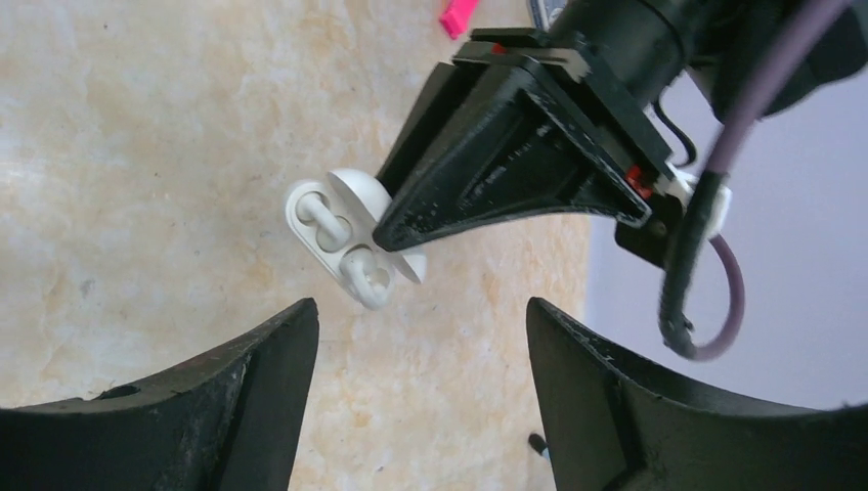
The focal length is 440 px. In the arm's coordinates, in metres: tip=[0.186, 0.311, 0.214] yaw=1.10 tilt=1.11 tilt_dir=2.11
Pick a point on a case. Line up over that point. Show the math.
Case: at (352, 241)
Where the gripper would land: (199, 276)
Error right in the image ≈ 0.007 m
Error up in the image ≈ 0.023 m
Image right, in the arm's axes = (cos(yaw), sin(yaw)) = (cos(1.10), sin(1.10)) = (0.454, 0.891)
Image up, in the arm's axes = (-sin(yaw), cos(yaw)) = (-0.891, 0.454)
Move = error right * image right + error up * image up = 0.007 * (0.454, 0.891) + 0.023 * (-0.891, 0.454) = (-0.017, 0.017) m
Goal = tip + move = (0.186, 0.311) + (-0.017, 0.017) = (0.169, 0.328) m
Length of the move = sqrt((-0.017)^2 + 0.017^2) = 0.024 m
Lined up before moving (within 0.02 m)? 0.024 >= 0.02, so no
